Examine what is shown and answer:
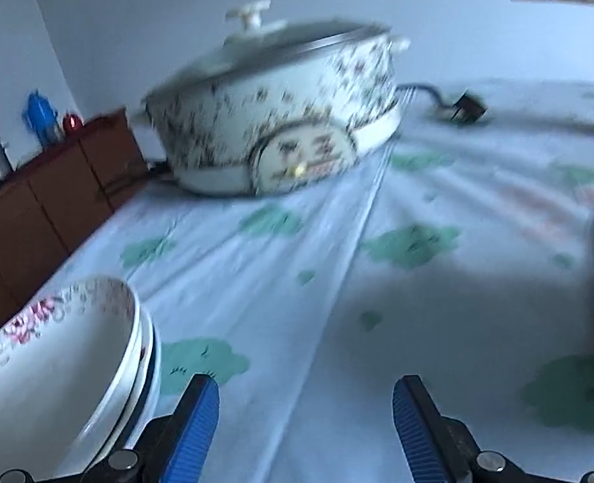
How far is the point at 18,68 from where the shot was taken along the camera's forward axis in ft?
6.05

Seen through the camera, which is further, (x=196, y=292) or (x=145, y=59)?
(x=145, y=59)

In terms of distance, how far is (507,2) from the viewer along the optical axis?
1.25 m

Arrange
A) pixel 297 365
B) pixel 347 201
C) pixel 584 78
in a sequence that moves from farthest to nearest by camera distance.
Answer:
pixel 584 78 > pixel 347 201 > pixel 297 365

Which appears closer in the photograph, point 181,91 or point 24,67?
point 181,91

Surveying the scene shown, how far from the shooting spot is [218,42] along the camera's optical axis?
178.4 cm

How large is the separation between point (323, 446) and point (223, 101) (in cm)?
27.3

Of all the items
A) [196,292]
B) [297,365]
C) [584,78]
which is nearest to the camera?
[297,365]

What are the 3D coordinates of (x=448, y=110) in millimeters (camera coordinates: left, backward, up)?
(-193, -461, 171)

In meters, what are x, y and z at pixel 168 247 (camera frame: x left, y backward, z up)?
(0.114, -0.336, -0.004)

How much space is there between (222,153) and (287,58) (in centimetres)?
10.3

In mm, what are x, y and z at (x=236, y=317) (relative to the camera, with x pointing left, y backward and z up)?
(37, -234, -46)

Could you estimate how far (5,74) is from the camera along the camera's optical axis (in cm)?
175.7

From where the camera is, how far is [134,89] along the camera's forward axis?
82.66 inches

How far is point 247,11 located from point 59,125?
2.28m

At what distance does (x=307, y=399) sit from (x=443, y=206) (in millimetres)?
180

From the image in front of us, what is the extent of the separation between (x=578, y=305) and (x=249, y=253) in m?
0.22

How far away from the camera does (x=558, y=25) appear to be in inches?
47.84

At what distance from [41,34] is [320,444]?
9.519ft

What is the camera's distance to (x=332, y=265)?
0.25 meters

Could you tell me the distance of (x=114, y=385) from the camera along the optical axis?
13.5 cm

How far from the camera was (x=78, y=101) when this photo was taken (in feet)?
7.46
